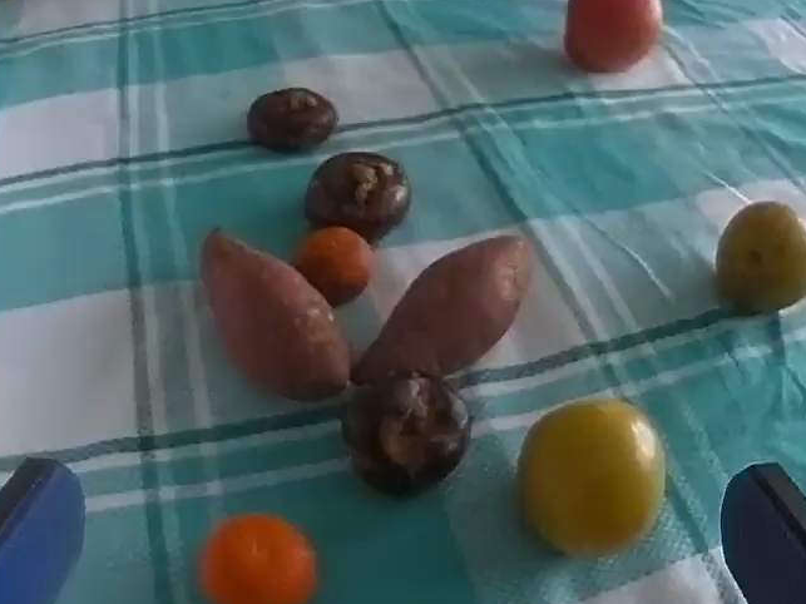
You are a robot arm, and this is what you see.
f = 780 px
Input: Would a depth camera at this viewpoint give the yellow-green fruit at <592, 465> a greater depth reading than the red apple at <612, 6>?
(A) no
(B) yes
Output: A
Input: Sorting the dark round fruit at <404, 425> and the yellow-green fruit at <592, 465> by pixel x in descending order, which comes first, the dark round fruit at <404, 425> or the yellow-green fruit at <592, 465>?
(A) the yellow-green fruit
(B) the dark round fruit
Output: A
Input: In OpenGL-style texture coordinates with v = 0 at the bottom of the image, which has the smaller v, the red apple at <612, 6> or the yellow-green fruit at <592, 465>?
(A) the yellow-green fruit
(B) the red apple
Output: A
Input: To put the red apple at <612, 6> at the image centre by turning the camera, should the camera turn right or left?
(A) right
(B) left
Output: A
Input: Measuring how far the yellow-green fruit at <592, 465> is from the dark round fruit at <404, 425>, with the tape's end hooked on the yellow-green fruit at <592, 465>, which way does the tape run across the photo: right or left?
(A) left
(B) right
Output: A
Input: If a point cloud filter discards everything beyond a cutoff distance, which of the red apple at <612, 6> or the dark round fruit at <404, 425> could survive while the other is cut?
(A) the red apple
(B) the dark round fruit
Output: B
